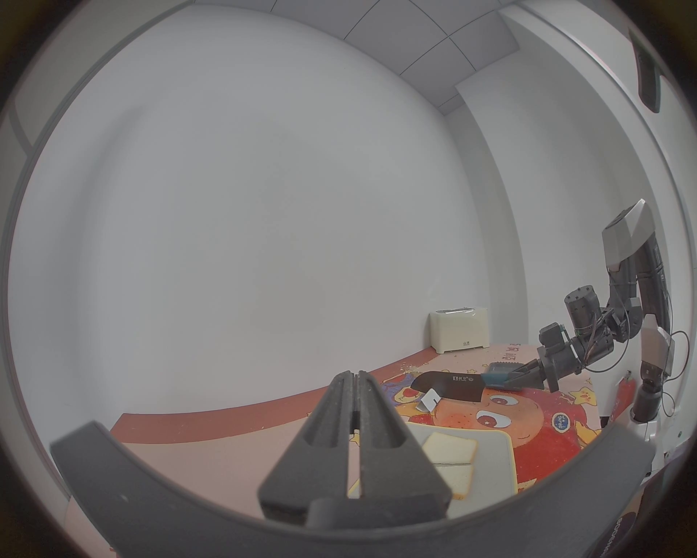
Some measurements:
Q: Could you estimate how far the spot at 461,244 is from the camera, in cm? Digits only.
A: 106.6
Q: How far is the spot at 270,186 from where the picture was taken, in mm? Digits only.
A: 465
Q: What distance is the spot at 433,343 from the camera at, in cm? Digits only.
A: 72.6
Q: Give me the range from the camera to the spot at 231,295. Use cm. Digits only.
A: 38.7
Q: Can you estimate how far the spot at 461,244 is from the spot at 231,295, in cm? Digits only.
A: 120.6
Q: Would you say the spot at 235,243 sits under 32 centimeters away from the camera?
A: No
